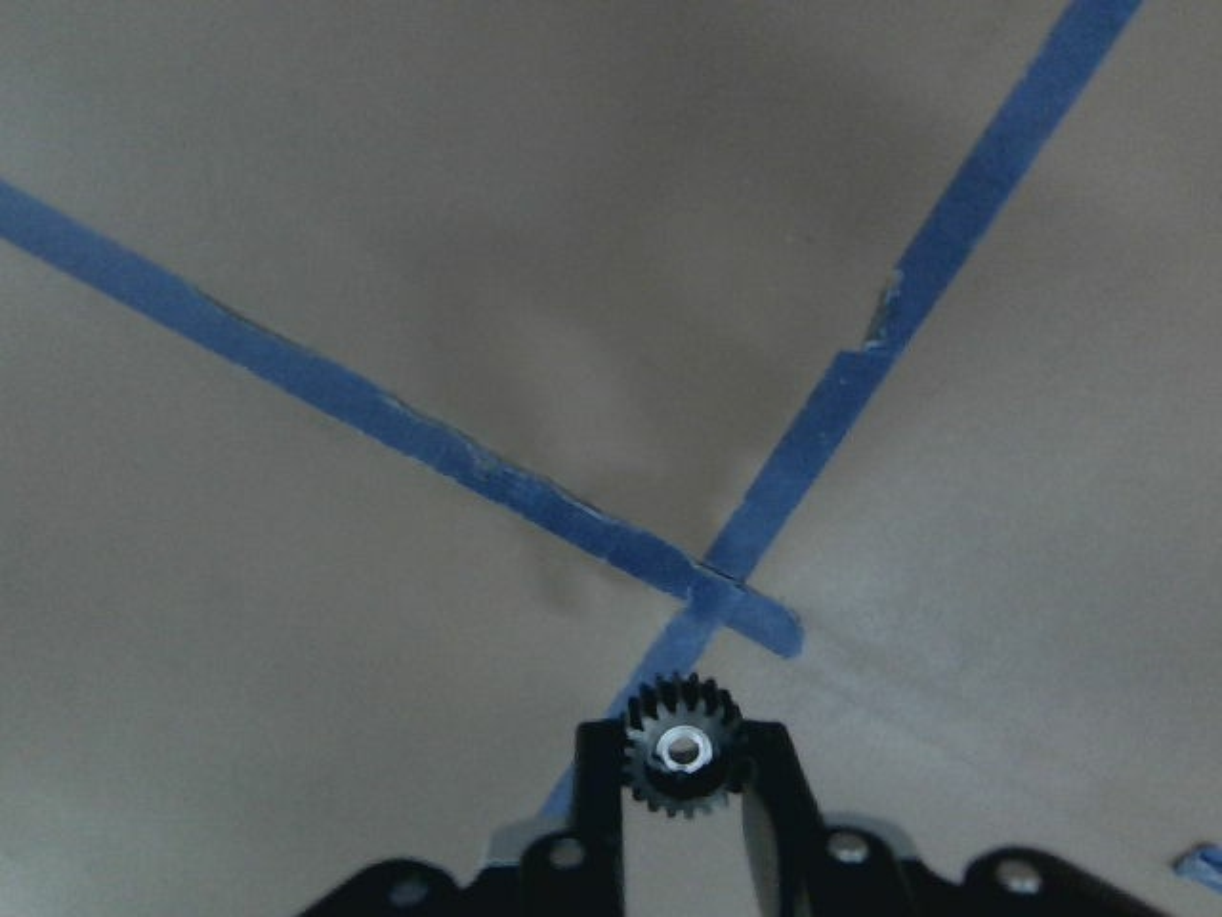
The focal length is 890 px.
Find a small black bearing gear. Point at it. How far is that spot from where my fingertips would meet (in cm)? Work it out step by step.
Where the fingertips would meet: at (680, 778), depth ≈ 16.0 cm
Small black bearing gear: at (680, 721), depth ≈ 14.5 cm
Ahead = object depth − fingertip depth = 14.5 − 16.0 = -1.5 cm
Right of the fingertips ≈ -0.1 cm
Down from the fingertips ≈ -1.5 cm
Total distance = √(ahead² + right² + down²) = √((-1.5)² + (-0.1)² + (-1.5)²) = 2.1 cm
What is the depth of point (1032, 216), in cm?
15.2
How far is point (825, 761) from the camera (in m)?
0.191
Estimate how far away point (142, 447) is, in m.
0.176
